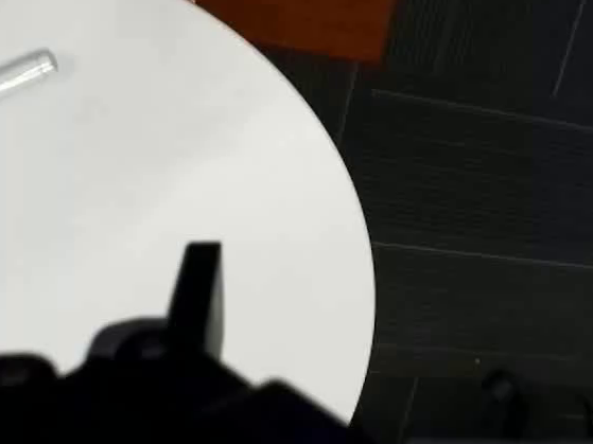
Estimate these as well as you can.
<question>For this image, determine the depth of the spot at (168, 279). Measure in feet. No need to be exact.</question>
<answer>2 ft</answer>
<question>Which is closer: the spot at (579, 337), the spot at (46, 152)?</question>
<answer>The spot at (46, 152)</answer>
<question>How far would I have to move to get from the spot at (579, 337) to the spot at (46, 152) in a straight line? Measure in feet. No need to be exact.</question>
<answer>5 ft</answer>
<question>What's the depth of the spot at (416, 199) in this frame? Measure in feet. No need to be exact.</question>
<answer>5 ft</answer>
<question>How far is the spot at (416, 296) from me, looking through this camera? Measure in feet. No need to be exact.</question>
<answer>5 ft</answer>
